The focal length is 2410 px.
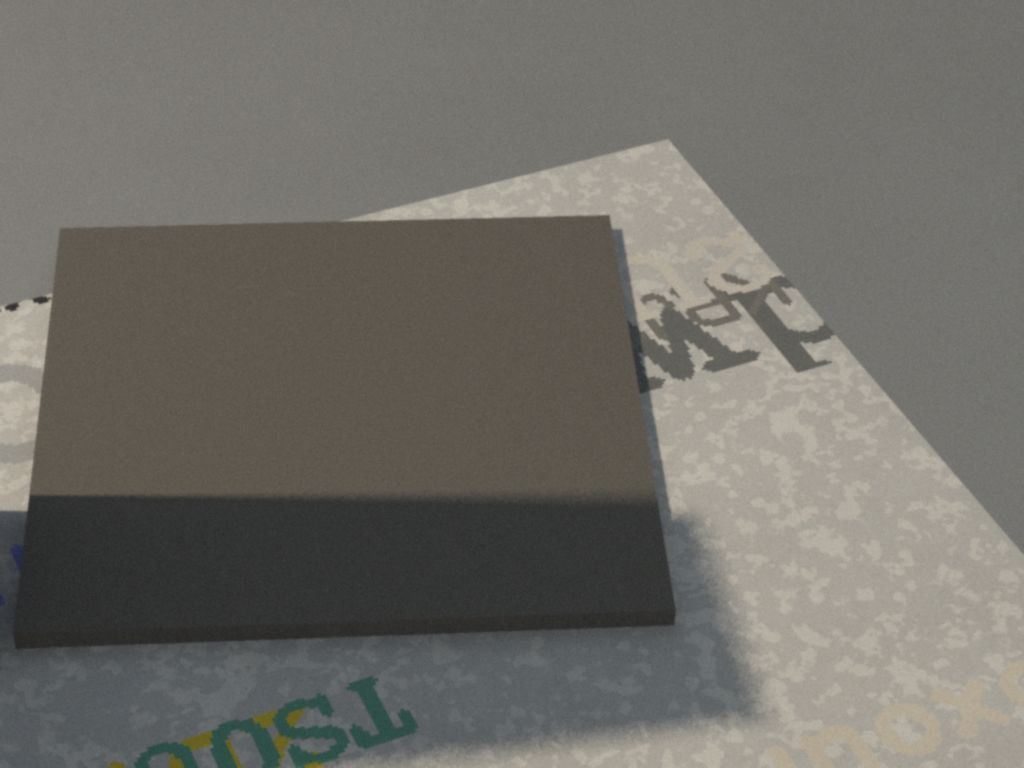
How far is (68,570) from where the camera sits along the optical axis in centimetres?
40.0

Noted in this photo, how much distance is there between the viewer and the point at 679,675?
39.1 centimetres

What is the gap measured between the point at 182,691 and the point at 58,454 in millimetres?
58

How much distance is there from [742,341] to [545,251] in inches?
1.70

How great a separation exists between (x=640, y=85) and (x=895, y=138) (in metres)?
0.056

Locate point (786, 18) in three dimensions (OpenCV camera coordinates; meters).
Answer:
(0.062, -0.082, 0.544)

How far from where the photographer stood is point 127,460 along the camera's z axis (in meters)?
0.421

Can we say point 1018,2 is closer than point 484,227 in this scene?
No

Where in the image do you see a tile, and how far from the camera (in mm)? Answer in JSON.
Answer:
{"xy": [339, 436], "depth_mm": 427}

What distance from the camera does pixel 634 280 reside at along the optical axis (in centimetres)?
46.8

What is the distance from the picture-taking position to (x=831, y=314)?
1.525 feet

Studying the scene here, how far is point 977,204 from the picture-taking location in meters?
0.493

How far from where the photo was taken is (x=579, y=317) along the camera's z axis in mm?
453

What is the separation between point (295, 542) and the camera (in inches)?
16.00

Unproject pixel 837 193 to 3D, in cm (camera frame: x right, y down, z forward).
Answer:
(6.7, -3.9, 49.5)

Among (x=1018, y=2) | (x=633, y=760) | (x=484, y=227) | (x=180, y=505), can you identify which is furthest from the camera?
(x=1018, y=2)

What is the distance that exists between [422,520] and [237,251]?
83 mm

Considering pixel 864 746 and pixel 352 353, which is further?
pixel 352 353
